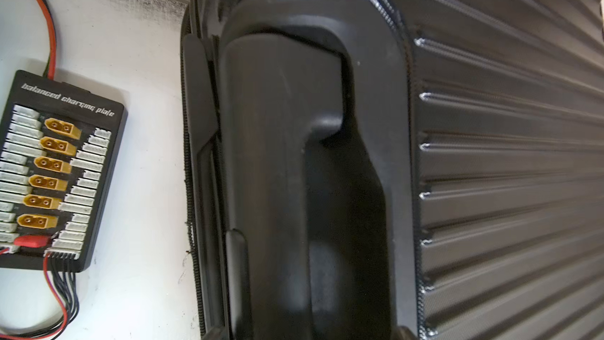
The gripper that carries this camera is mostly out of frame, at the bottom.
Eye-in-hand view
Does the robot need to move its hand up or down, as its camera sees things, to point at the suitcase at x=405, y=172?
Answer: up
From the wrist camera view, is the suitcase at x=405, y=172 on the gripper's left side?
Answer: no
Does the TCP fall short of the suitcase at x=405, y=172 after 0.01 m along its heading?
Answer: yes
